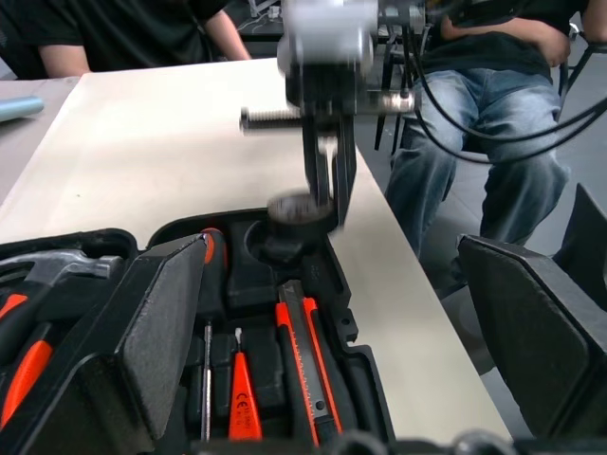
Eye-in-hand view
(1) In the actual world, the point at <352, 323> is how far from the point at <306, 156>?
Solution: 11.2cm.
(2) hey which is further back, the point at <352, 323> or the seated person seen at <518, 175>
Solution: The seated person seen at <518, 175>.
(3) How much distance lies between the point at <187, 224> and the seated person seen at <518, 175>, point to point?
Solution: 84.0cm.
